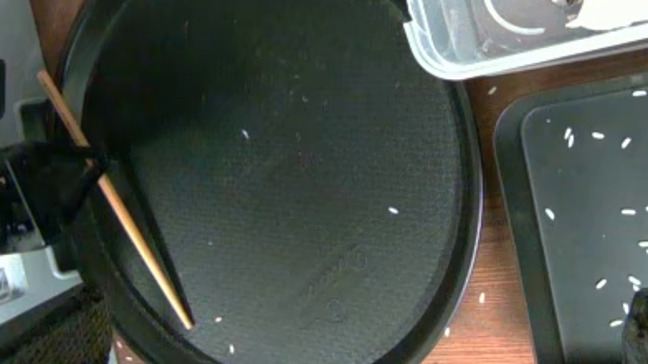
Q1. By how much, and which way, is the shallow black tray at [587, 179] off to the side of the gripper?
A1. right 4.9 inches

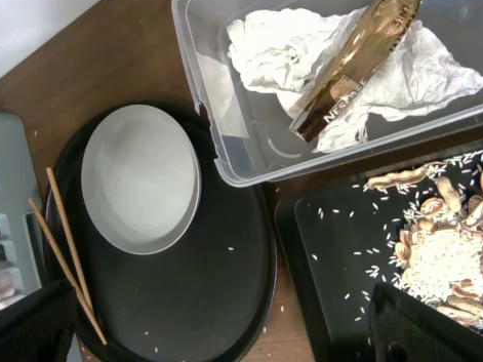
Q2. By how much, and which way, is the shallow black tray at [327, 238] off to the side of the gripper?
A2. right 4.2 inches

